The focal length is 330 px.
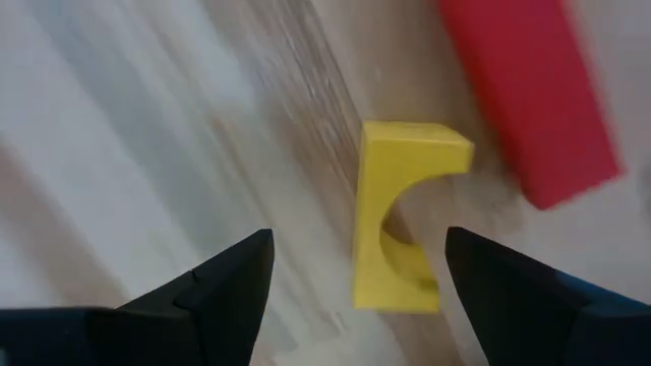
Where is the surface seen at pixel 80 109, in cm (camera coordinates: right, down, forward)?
(-9.3, -2.9, 12.2)

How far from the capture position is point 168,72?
0.381 feet

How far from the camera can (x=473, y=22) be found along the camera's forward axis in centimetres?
9.7

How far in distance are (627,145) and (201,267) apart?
148mm

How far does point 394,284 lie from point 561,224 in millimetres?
77

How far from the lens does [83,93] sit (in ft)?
0.394

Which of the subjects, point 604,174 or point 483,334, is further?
point 604,174

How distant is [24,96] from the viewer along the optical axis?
4.79 inches

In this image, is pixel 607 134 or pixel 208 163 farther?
pixel 208 163

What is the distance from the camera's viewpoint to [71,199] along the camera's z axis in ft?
0.446

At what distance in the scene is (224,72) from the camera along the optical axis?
0.379 feet

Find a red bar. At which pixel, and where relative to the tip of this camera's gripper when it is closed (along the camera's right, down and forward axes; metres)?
[529, 97], offset (0.052, -0.047, -0.009)

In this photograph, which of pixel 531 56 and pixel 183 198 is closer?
pixel 531 56

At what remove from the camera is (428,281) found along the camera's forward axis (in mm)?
113

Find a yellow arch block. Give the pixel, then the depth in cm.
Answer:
(371,211), 9.8 cm

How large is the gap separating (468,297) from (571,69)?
0.073m

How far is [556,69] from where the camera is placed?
0.317ft

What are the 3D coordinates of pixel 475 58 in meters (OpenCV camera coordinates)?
(0.045, -0.039, 0.100)

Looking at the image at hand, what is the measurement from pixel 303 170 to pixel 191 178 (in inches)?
1.76
